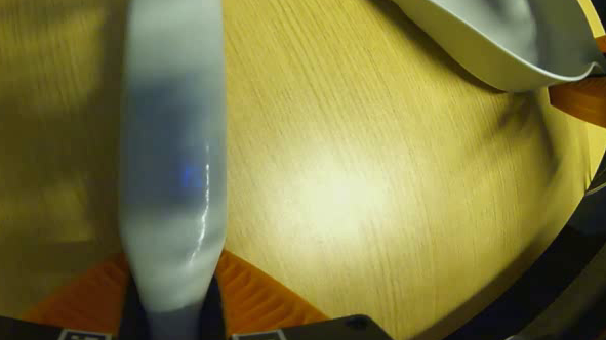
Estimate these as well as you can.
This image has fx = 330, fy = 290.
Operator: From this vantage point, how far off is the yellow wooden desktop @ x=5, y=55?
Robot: 10.3 cm
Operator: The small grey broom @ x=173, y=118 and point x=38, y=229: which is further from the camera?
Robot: point x=38, y=229
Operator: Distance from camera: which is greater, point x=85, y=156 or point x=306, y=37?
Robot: point x=306, y=37
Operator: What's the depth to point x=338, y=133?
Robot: 16.9 cm
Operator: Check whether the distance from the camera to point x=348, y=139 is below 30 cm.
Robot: yes
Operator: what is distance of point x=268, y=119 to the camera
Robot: 15.6 cm
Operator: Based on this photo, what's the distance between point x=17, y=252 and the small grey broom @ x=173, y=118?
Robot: 12.6 cm
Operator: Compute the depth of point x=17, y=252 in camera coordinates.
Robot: 11.8 cm
